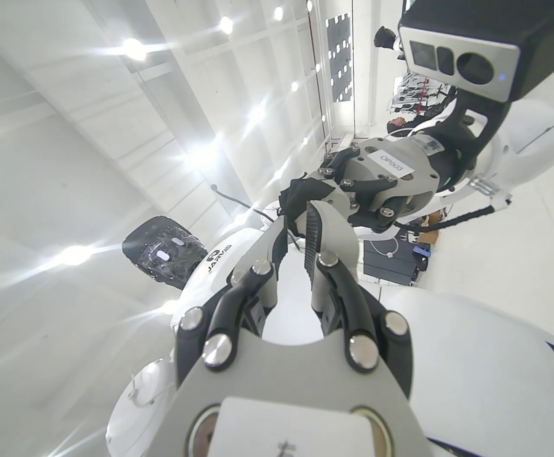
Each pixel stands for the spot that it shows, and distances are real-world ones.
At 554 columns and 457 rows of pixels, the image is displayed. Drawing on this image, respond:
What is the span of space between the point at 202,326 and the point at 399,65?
6.770 metres

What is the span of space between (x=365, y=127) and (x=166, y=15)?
5.552 m

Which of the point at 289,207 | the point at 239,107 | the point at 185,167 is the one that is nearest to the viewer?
the point at 289,207

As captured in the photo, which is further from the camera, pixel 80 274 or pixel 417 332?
pixel 80 274

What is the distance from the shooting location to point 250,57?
14.085ft

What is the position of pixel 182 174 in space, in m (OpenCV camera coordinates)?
(-2.237, -0.796, 3.861)

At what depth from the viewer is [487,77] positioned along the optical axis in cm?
8.7

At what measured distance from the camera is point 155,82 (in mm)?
3232

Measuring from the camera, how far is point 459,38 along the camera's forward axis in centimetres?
8.3

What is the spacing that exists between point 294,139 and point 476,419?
622.6 cm

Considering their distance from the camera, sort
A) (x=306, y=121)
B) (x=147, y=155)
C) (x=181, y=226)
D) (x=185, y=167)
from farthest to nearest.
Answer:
(x=306, y=121) → (x=185, y=167) → (x=147, y=155) → (x=181, y=226)

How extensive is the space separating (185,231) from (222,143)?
418.9 centimetres

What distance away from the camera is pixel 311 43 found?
218.69 inches

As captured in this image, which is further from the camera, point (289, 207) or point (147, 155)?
point (147, 155)

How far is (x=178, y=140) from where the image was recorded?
12.194 ft

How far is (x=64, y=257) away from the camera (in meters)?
2.712

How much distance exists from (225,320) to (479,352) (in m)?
0.342

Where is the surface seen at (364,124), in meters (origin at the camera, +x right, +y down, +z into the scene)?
(2.366, -2.969, 6.415)

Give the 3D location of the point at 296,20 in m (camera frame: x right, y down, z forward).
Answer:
(0.075, -4.982, 4.968)

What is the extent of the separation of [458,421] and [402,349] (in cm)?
28.2

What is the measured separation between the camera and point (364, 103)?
604.7 centimetres

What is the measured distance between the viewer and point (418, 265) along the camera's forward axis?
4566mm

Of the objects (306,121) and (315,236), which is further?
(306,121)
